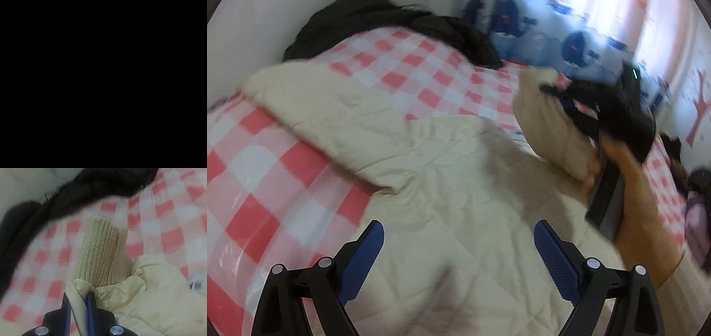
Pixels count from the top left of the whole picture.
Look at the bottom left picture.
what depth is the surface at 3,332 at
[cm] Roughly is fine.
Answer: 38 centimetres
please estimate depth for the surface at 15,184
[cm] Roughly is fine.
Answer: 92 centimetres
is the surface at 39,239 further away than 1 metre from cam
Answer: no
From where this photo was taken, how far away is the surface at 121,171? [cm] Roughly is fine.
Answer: 63 centimetres
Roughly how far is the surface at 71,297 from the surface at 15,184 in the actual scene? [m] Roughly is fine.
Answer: 1.07 metres
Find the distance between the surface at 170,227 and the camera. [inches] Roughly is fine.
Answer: 16 inches
